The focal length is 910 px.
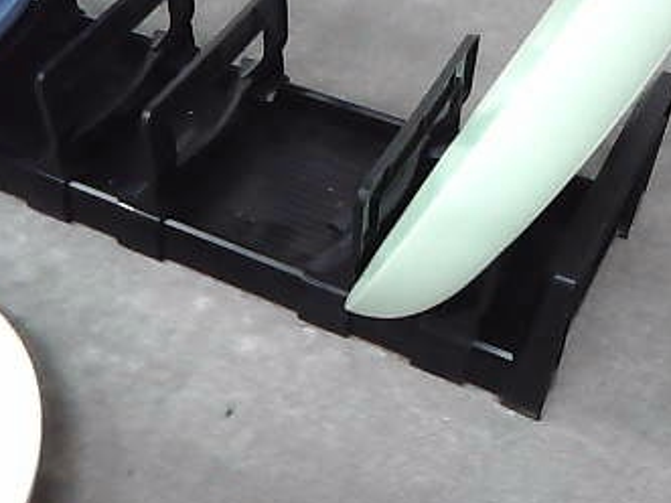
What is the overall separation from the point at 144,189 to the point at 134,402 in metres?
0.093

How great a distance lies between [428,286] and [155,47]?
238mm

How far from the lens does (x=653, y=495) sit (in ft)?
1.062

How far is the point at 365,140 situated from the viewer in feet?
1.460

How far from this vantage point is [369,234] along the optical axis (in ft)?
1.139

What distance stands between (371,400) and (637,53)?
0.551 feet

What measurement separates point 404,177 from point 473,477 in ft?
0.399

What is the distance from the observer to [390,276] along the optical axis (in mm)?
275

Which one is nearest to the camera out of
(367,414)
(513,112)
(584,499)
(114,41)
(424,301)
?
(513,112)

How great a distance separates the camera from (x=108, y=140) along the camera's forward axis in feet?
1.419

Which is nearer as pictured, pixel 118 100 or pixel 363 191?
pixel 363 191

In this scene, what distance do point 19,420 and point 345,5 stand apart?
1.009 ft

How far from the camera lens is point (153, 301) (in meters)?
0.390

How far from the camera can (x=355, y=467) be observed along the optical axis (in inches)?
13.14

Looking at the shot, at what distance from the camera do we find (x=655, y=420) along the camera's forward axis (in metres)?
0.345

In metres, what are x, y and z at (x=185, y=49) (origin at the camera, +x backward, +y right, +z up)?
(-0.464, -0.074, 0.099)

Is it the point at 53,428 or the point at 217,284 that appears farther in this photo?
the point at 217,284

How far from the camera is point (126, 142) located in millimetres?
437

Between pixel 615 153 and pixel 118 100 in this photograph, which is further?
pixel 118 100

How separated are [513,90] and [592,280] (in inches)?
6.46

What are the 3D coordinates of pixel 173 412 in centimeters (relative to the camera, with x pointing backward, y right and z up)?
(-35.2, -6.3, -6.3)

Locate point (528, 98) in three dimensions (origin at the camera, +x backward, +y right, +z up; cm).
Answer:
(-23.6, 4.8, 3.8)

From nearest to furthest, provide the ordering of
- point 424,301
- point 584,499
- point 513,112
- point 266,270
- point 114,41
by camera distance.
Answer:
point 513,112 < point 424,301 < point 584,499 < point 266,270 < point 114,41
